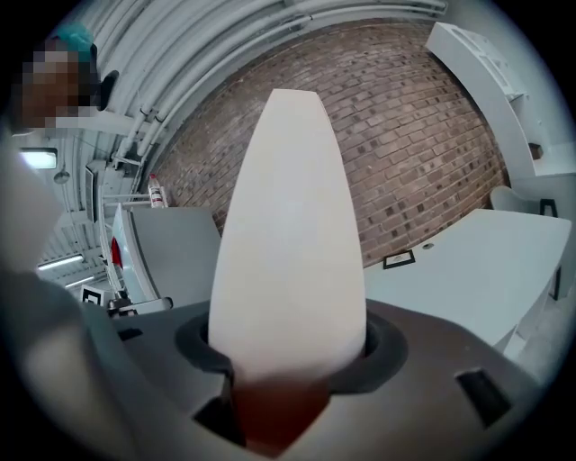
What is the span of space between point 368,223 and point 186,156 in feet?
4.889

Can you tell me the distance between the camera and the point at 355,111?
56.5 cm

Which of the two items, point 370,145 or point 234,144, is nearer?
point 370,145

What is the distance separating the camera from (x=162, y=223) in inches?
20.80

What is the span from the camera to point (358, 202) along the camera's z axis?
646 mm

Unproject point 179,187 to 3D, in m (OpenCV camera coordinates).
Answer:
(-1.001, -0.374, 1.034)

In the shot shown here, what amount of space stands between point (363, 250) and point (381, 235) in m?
0.125

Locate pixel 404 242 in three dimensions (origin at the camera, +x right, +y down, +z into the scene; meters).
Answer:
(0.623, 0.077, 0.593)

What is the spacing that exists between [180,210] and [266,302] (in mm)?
845

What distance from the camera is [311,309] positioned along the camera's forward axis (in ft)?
0.196

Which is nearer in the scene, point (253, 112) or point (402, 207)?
point (402, 207)

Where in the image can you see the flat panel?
(288, 225)

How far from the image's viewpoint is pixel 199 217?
0.753m

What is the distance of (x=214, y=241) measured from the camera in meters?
0.795

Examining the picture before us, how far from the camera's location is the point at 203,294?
1.938 ft

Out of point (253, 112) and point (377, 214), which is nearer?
point (377, 214)

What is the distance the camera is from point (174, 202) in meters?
1.087

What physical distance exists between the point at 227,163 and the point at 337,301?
3.342 ft
